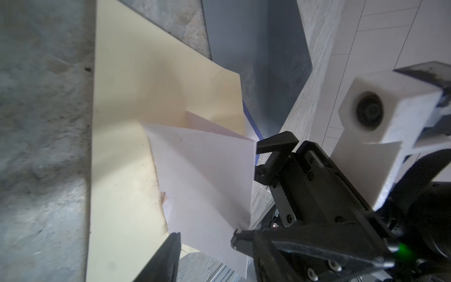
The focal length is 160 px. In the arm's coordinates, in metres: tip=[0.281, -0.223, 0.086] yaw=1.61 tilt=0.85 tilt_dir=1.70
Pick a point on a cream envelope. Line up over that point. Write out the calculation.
Cream envelope: at (122, 170)
Going straight down, the gripper lands at: (150, 187)
Offset right in the image ≈ -0.018 m
Offset up in the image ≈ 0.024 m
Image right, in the arm's axes = (cos(yaw), sin(yaw)) = (cos(1.61), sin(1.61)) = (-0.039, 0.999)
Image up, in the arm's axes = (-sin(yaw), cos(yaw)) = (-0.999, -0.039)
Move = offset right · image right + offset up · image up = -0.018 · (-0.039, 0.999) + 0.024 · (-0.999, -0.039) = (-0.023, -0.019) m
Target = tip + move = (0.281, -0.223) + (-0.023, -0.019) = (0.258, -0.242) m
Distance to move = √((-0.023)² + (-0.019)²) = 0.030 m
Lined up already (within 0.02 m)? 0.030 ≥ 0.02, so no
